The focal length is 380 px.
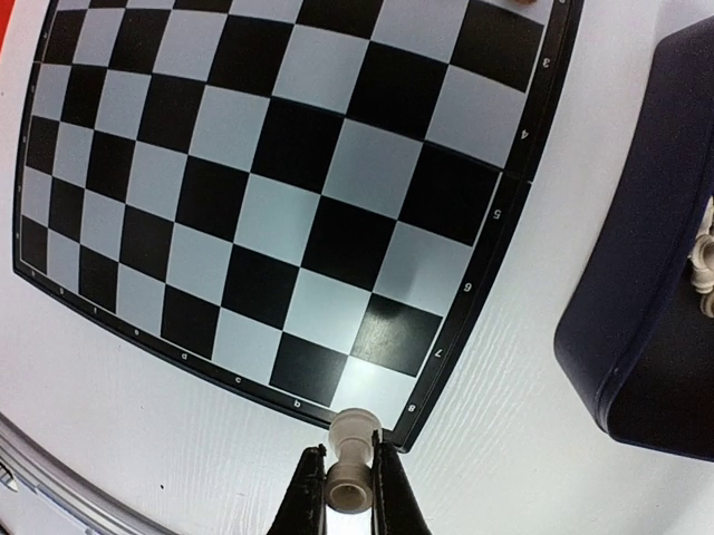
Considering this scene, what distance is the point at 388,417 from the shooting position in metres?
0.173

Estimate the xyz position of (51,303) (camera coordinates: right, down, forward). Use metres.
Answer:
(-0.208, 0.025, 0.213)

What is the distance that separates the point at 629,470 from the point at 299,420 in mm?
216

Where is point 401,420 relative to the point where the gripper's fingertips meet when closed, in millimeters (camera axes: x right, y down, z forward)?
(26, 21, 79)

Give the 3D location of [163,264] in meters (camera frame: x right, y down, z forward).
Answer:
(-0.089, -0.002, 0.170)

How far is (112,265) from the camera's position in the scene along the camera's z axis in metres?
0.176

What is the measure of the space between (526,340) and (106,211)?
0.714ft

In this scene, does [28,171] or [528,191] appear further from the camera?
[28,171]

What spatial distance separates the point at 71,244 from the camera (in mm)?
178

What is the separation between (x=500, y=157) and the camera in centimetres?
13.5

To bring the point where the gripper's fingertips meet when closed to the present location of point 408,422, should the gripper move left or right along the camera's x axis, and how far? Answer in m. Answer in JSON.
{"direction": "right", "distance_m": 0.029}

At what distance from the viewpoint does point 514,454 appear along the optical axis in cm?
18.6

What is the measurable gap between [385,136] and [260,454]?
19.2 centimetres

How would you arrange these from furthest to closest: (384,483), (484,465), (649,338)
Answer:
(484,465)
(649,338)
(384,483)

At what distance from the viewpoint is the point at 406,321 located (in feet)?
0.519

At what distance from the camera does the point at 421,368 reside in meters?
0.163

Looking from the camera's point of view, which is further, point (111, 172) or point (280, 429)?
point (280, 429)

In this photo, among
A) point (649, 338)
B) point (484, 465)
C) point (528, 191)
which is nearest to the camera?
point (649, 338)

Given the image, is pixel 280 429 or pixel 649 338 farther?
pixel 280 429

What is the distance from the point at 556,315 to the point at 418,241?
0.079 metres

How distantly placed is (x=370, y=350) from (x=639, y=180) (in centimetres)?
13.8

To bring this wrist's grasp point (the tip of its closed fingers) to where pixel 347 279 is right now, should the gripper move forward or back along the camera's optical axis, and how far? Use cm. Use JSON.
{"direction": "forward", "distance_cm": 6.4}

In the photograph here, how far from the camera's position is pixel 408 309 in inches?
6.17

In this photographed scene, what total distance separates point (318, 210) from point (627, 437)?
15.4 centimetres

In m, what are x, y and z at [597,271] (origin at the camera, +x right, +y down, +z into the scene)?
(0.107, 0.001, 0.142)

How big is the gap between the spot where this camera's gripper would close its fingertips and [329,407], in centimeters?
8.5

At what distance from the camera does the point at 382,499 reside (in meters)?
0.068
